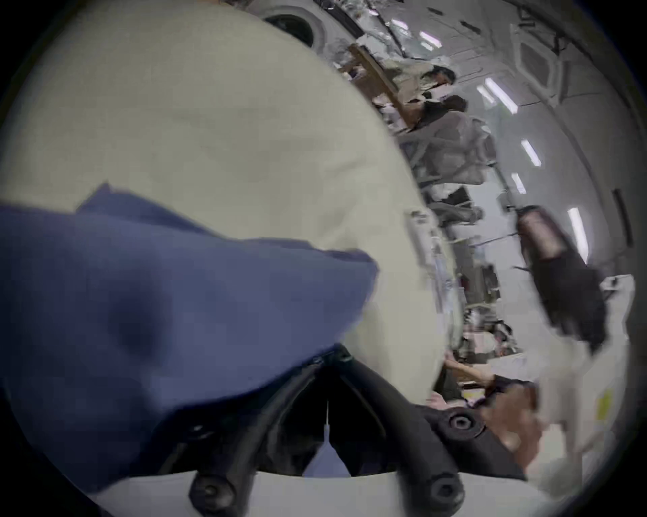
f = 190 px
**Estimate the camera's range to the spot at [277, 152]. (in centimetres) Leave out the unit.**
12.8

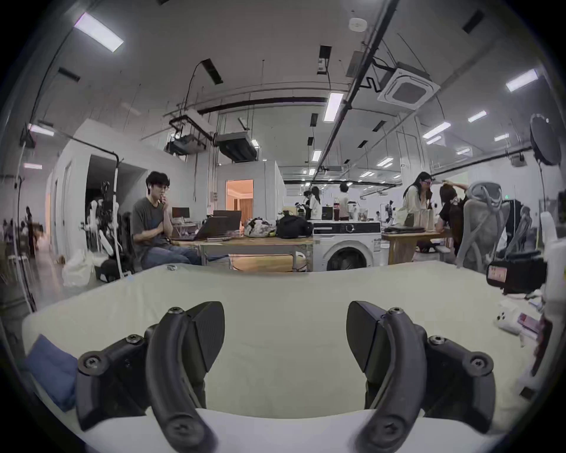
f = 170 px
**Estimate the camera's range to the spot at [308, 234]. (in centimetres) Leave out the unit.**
124.2

